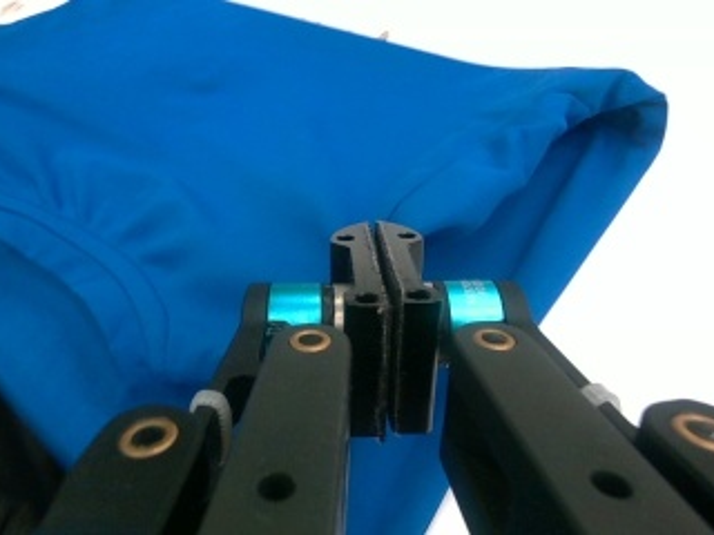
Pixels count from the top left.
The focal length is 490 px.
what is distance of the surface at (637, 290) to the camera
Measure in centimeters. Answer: 19.7 cm
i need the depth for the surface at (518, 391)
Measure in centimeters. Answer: 6.6 cm
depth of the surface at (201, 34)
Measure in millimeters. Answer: 279 mm
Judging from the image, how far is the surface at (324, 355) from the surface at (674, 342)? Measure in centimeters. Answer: 16.6 cm
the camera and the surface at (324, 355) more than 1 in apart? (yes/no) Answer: yes
